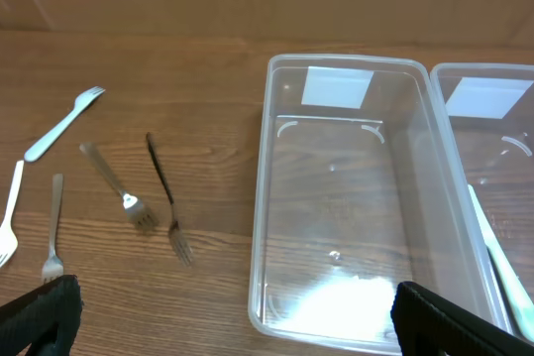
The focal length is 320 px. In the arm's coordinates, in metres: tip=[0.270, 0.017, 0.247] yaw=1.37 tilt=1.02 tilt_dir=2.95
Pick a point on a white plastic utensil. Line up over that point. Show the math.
White plastic utensil: pixel (531, 325)
Spot straight below the gripper: (242, 355)
Error right in the picture ≈ 0.283 m
Error up in the picture ≈ 0.026 m
Picture right, in the arm's axes = (cos(yaw), sin(yaw)) = (cos(1.37), sin(1.37)) = (0.199, 0.980)
Picture up, in the arm's axes = (-sin(yaw), cos(yaw)) = (-0.980, 0.199)
Move = error right × picture right + error up × picture up = 0.283 × (0.199, 0.980) + 0.026 × (-0.980, 0.199) = (0.031, 0.283) m
Goal = tip + move = (0.270, 0.017) + (0.031, 0.283) = (0.301, 0.300) m
Length of the move = √(0.031² + 0.283²) = 0.285 m
Lined up before moving (within 0.02 m)? 0.285 ≥ 0.02, so no
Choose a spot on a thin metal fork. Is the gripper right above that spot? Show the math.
Thin metal fork: pixel (179, 242)
Spot straight below the gripper: (242, 355)
Error right in the picture ≈ -0.073 m
Error up in the picture ≈ 0.116 m
Picture right, in the arm's axes = (cos(yaw), sin(yaw)) = (cos(1.37), sin(1.37)) = (0.199, 0.980)
Picture up, in the arm's axes = (-sin(yaw), cos(yaw)) = (-0.980, 0.199)
Move = error right × picture right + error up × picture up = -0.073 × (0.199, 0.980) + 0.116 × (-0.980, 0.199) = (-0.128, -0.048) m
Goal = tip + move = (0.270, 0.017) + (-0.128, -0.048) = (0.142, -0.031) m
Length of the move = √((-0.128)² + (-0.048)²) = 0.137 m
Lined up (within 0.02 m)? 0.137 ≥ 0.02, so no
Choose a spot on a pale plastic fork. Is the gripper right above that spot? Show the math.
Pale plastic fork: pixel (5, 242)
Spot straight below the gripper: (242, 355)
Error right in the picture ≈ -0.280 m
Error up in the picture ≈ 0.114 m
Picture right, in the arm's axes = (cos(yaw), sin(yaw)) = (cos(1.37), sin(1.37)) = (0.199, 0.980)
Picture up, in the arm's axes = (-sin(yaw), cos(yaw)) = (-0.980, 0.199)
Move = error right × picture right + error up × picture up = -0.280 × (0.199, 0.980) + 0.114 × (-0.980, 0.199) = (-0.167, -0.252) m
Goal = tip + move = (0.270, 0.017) + (-0.167, -0.252) = (0.103, -0.235) m
Length of the move = √((-0.167)² + (-0.252)²) = 0.302 m
Lined up (within 0.02 m)? 0.302 ≥ 0.02, so no
